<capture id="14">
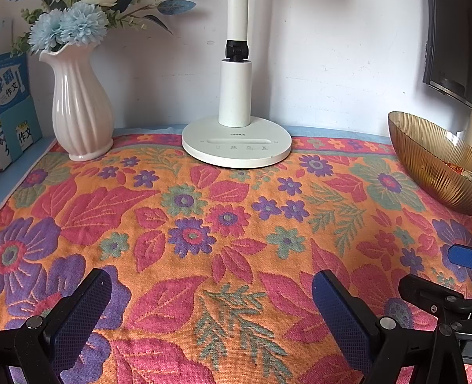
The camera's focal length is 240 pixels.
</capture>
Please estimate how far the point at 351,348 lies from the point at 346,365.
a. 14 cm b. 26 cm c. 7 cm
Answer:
c. 7 cm
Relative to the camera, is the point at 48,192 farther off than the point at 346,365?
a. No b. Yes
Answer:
b. Yes
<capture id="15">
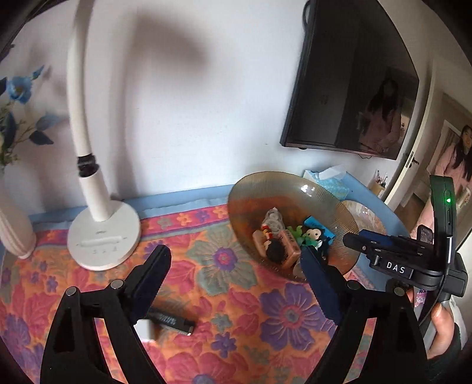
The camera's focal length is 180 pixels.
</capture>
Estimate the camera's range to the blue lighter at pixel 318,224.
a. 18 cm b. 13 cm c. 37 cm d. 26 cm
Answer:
c. 37 cm
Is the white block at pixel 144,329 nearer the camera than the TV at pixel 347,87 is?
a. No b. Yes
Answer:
b. Yes
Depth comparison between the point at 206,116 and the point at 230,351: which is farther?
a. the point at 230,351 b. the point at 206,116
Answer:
b. the point at 206,116
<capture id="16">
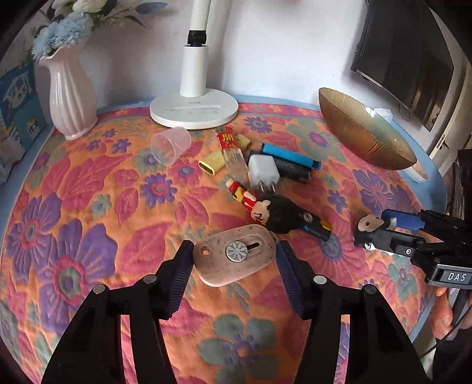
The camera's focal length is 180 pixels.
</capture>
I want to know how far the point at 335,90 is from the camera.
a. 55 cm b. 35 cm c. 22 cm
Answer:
b. 35 cm
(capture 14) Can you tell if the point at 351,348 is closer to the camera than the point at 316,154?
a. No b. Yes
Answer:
b. Yes
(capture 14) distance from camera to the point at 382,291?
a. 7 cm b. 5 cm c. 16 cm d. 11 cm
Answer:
c. 16 cm
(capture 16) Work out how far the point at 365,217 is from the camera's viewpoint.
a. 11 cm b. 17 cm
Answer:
b. 17 cm
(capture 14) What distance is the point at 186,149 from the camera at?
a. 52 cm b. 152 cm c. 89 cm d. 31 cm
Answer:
d. 31 cm
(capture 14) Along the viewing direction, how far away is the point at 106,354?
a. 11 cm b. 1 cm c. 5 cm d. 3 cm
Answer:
a. 11 cm
